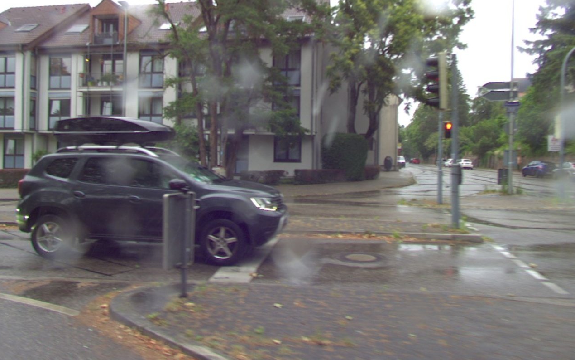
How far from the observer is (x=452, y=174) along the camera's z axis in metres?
9.19

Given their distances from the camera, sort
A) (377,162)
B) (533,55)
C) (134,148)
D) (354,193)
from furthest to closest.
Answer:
(533,55), (377,162), (354,193), (134,148)

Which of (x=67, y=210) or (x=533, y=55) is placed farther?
(x=533, y=55)

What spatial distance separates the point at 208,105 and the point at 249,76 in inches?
106

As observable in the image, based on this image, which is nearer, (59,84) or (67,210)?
(67,210)

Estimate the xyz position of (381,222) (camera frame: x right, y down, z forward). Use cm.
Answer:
(200, 87, 992)

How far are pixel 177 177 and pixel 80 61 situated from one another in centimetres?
2541

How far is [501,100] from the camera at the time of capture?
68.8ft

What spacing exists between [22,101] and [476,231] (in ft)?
95.7

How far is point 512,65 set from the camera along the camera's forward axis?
20.7 m

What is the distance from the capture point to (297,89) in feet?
88.3

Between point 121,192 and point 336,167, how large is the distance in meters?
20.6

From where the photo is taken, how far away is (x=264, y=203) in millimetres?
6550

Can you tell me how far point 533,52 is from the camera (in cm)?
4732

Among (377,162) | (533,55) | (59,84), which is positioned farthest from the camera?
(533,55)

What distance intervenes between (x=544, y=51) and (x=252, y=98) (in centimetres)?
3470

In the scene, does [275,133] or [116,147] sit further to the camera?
[275,133]

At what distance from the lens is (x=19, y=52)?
92.6ft

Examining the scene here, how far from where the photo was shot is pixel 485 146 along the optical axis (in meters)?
71.1

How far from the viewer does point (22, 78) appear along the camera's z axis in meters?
28.4

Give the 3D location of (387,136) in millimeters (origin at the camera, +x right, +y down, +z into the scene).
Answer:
(10885, -4684, 50153)

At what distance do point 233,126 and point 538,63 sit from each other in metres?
40.4

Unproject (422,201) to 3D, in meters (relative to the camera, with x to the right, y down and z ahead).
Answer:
(4.91, 0.74, 17.11)
